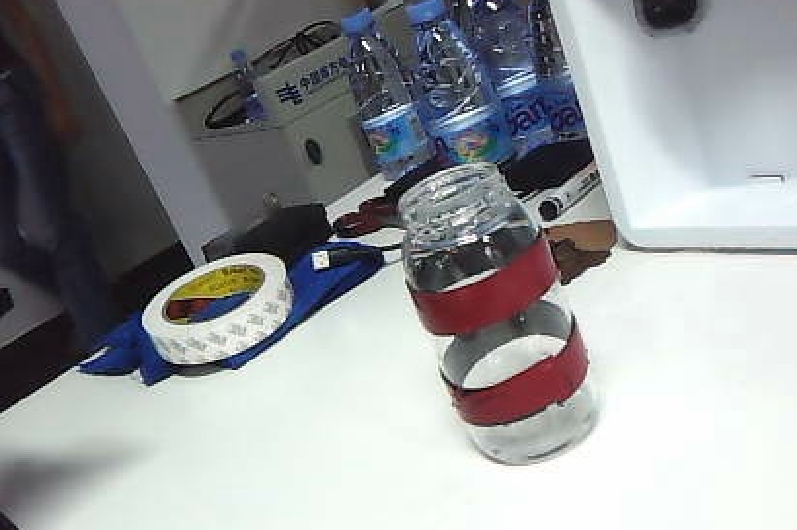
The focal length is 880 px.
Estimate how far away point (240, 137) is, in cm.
229.6
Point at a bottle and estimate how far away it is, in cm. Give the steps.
Location: (460, 113)
Edge pixels: (418, 96), (484, 72)
Apparent size = sqrt((484 - 418)**2 + (96 - 72)**2) = 70 px
Actual size ~ 6.0 cm
Distance = focal length * actual size / apparent size = 880 * 6.0 / 70 = 75.4 cm
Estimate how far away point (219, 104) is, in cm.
244.2
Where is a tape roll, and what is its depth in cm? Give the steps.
Location: (180, 328)
Edge pixels: (152, 340), (287, 279)
Apparent size = sqrt((287 - 152)**2 + (340 - 279)**2) = 148 px
Actual size ~ 11.0 cm
Distance = focal length * actual size / apparent size = 880 * 11.0 / 148 = 65.4 cm
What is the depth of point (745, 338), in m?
0.424
